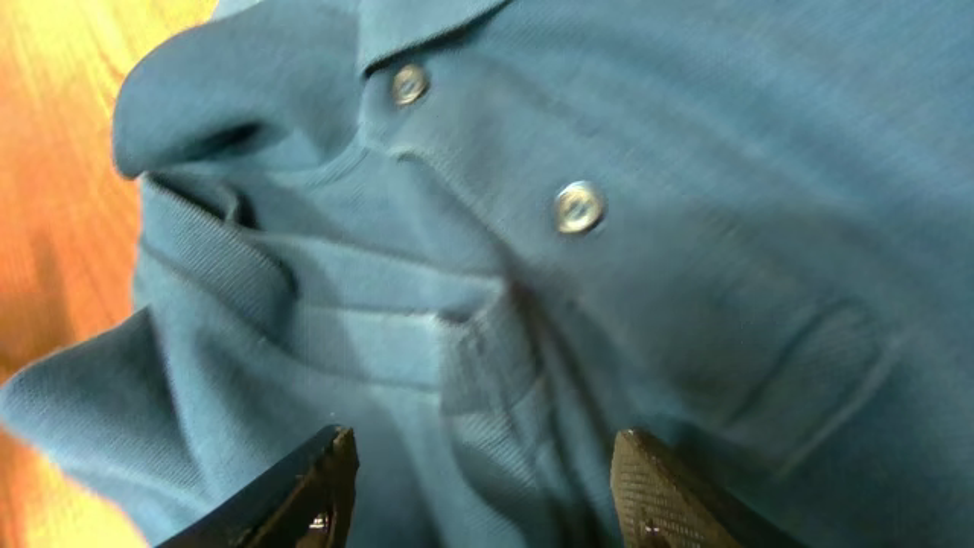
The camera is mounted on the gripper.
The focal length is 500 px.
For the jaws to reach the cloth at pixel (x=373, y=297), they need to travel 1.3 inches to the left, 0.1 inches up and 2.3 inches forward.
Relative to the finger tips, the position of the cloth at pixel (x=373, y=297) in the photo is higher.
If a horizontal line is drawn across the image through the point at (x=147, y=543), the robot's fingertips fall above it.
